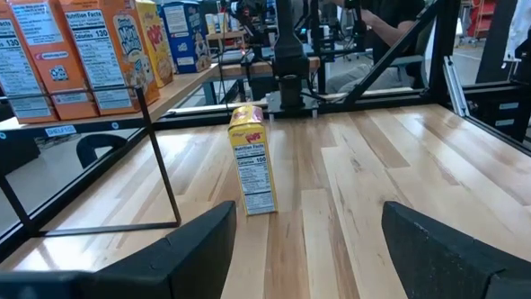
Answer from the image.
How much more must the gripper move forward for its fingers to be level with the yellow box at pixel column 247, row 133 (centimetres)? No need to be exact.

I'd say 23 cm.

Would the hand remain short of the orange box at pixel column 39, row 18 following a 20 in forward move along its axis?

Nope

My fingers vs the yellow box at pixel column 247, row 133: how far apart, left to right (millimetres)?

Looks like 56 mm to the left.

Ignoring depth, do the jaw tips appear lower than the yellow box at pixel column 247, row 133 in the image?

Yep.

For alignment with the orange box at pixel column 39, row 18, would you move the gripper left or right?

Going by the photo, left.

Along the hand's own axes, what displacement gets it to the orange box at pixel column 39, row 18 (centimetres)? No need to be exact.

It's 25 cm to the left, 9 cm up and 21 cm forward in the gripper's frame.

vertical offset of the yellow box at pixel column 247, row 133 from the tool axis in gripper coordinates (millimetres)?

Go 24 mm down.

